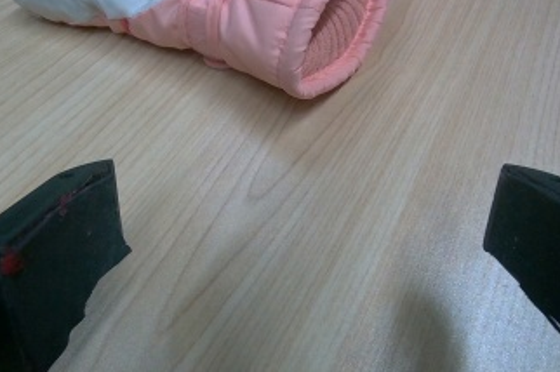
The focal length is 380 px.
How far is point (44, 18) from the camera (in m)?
0.203
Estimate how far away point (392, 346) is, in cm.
10.2
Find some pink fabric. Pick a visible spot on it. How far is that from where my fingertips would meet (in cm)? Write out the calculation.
Where the fingertips would meet: at (300, 188), depth ~ 11.4 cm
Pink fabric: at (279, 14), depth ~ 13.1 cm
Forward = object depth - fingertip depth = 13.1 - 11.4 = 1.7 cm
Right of the fingertips ~ -0.6 cm
Down from the fingertips ~ -5.9 cm
Distance = sqrt(forward**2 + right**2 + down**2) = sqrt(1.7**2 + (-0.6)**2 + (-5.9)**2) = 6.2 cm
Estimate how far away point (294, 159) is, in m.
0.141
